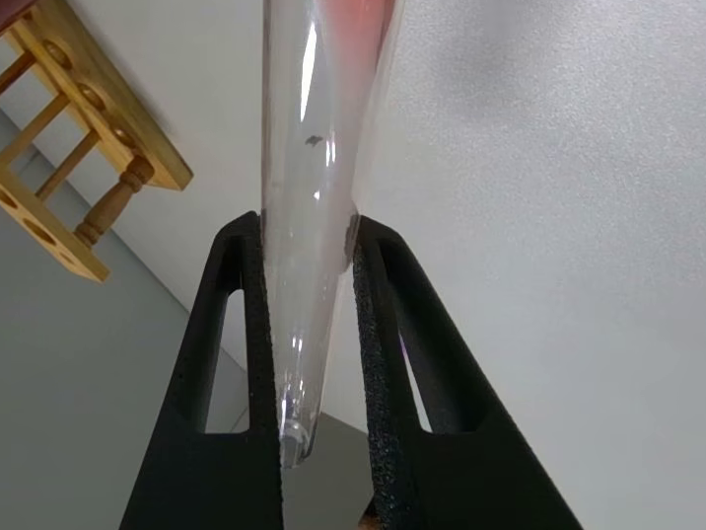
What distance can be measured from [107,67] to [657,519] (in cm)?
41.7

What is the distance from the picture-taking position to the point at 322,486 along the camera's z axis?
984 millimetres

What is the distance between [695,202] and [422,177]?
9.4 centimetres

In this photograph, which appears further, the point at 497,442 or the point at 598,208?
the point at 598,208

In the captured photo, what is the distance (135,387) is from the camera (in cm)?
65.5

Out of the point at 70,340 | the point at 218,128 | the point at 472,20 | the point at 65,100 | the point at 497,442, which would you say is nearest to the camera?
the point at 497,442

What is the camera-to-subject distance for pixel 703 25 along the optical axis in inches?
6.19

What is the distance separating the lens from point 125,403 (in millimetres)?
647

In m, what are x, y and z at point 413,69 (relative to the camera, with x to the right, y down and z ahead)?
(0.019, -0.064, 0.214)

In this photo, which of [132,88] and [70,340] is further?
[70,340]

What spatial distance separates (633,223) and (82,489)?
0.598m

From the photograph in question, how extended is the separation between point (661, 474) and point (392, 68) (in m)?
0.274

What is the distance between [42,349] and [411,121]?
0.467m

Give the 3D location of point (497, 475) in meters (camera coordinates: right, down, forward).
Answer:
(0.017, 0.025, 0.079)

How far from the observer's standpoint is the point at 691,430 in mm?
311

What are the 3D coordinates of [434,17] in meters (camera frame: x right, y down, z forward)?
(0.023, -0.073, 0.192)

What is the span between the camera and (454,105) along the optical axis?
218 mm

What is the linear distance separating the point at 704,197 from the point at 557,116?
4.7cm

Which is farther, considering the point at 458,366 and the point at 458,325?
the point at 458,325

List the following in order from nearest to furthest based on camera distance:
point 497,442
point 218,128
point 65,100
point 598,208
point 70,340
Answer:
point 497,442, point 598,208, point 218,128, point 65,100, point 70,340

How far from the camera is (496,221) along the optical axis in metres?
0.259

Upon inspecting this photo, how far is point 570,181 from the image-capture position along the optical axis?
22.0cm

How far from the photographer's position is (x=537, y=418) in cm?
39.5
